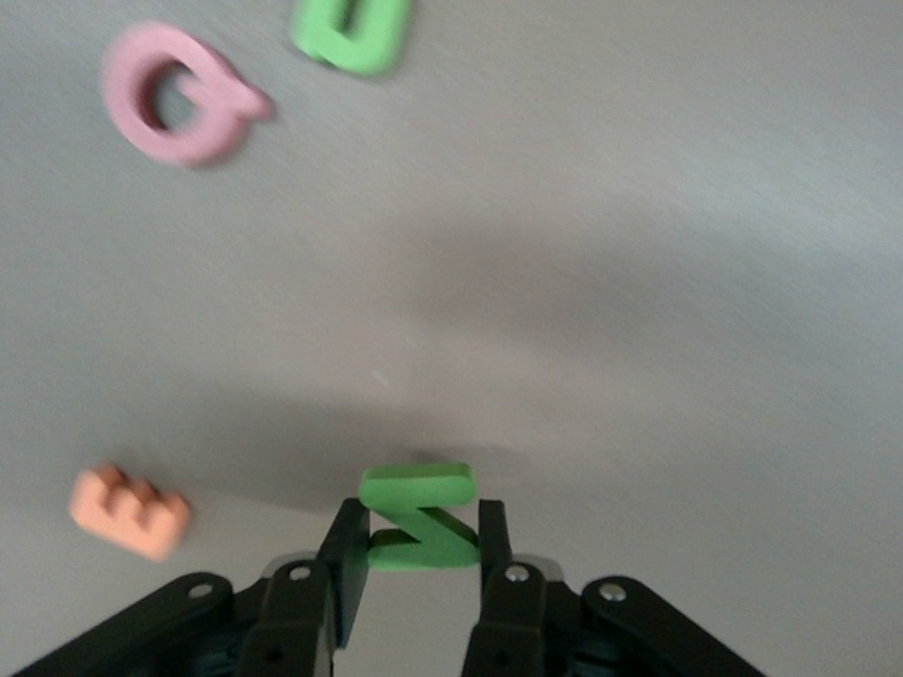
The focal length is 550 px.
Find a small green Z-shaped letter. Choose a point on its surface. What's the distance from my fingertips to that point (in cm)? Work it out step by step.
Where the fingertips would meet: pixel (421, 551), depth ≈ 16.4 cm
Small green Z-shaped letter: pixel (419, 518), depth ≈ 15.1 cm
Ahead = object depth - fingertip depth = 15.1 - 16.4 = -1.3 cm
Right of the fingertips ≈ 0.0 cm
Down from the fingertips ≈ -1.4 cm
Total distance = sqrt(ahead^2 + right^2 + down^2) = sqrt((-1.3)^2 + 0.0^2 + (-1.4)^2) = 1.9 cm
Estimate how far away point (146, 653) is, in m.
0.093
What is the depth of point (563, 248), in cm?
15.7
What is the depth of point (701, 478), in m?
0.179
